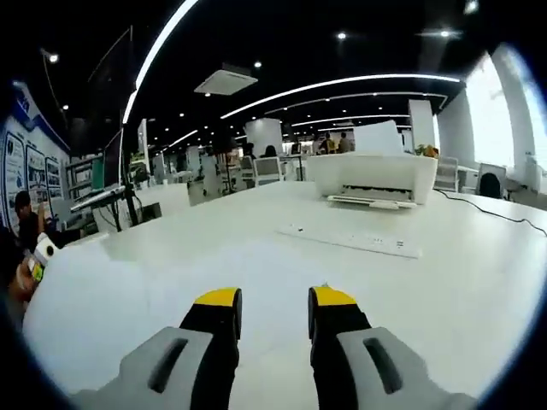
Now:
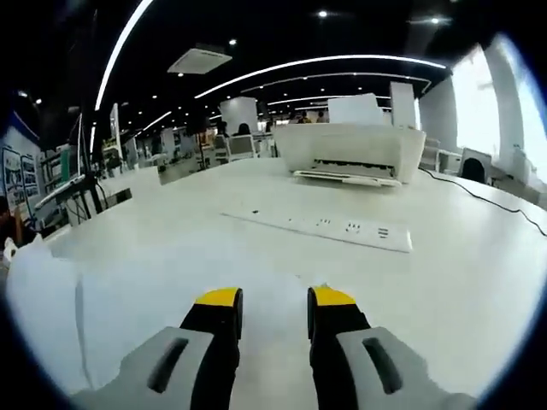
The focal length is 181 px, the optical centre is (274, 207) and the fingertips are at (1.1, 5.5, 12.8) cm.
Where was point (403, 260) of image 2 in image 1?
[414, 269]
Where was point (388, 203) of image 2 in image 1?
[406, 223]
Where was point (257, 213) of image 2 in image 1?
[302, 231]
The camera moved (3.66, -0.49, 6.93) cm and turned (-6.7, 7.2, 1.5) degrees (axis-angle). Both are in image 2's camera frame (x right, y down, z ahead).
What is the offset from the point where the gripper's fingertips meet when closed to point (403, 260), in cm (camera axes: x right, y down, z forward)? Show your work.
Match in image 1: (414, 269)
Lens distortion: too large to triangulate
Depth by eye ≈ 15.3 cm
Right of the camera ≈ 14.1 cm
Down from the camera ≈ 5.8 cm
Offset = (right, down, depth) − fingertips = (14.1, 5.8, 15.3) − (1.1, 5.5, 12.8) = (13.0, 0.3, 2.5) cm
Is that point where the fingertips would close? no
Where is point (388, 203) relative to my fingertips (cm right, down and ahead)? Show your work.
Match in image 1: (406, 223)
Lens distortion: too large to triangulate
Depth by eye ≈ 29.1 cm
Right of the camera ≈ 21.5 cm
Down from the camera ≈ -0.7 cm
Offset = (right, down, depth) − fingertips = (21.5, -0.7, 29.1) − (1.1, 5.5, 12.8) = (20.4, -6.2, 16.3) cm
Is that point where the fingertips would close? no
